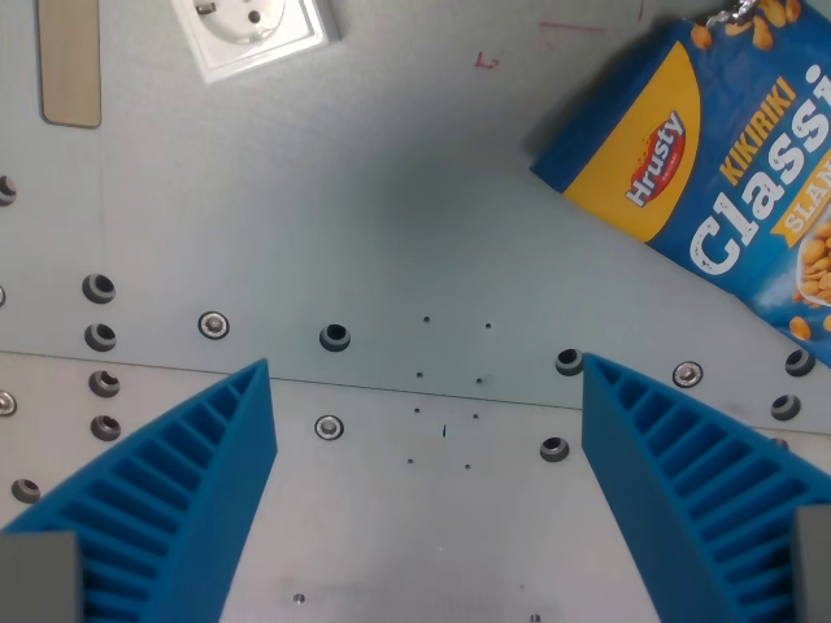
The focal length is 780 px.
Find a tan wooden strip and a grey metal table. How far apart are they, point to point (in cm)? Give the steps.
Tan wooden strip: at (70, 62), depth ≈ 40.0 cm
Grey metal table: at (388, 195), depth ≈ 42.6 cm
Gap across the image ≈ 17.1 cm
Depth gap = 42.6 - 40.0 = 2.6 cm
Total distance = √(gap across the image² + depth gap²) = √(17.1² + 2.6²) = 17.3 cm
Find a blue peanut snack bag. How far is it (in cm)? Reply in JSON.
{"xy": [727, 169], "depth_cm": 39.2}
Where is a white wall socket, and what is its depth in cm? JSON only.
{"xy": [255, 30], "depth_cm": 35.9}
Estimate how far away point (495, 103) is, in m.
0.41
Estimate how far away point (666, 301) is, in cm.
45.2
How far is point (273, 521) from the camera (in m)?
0.50
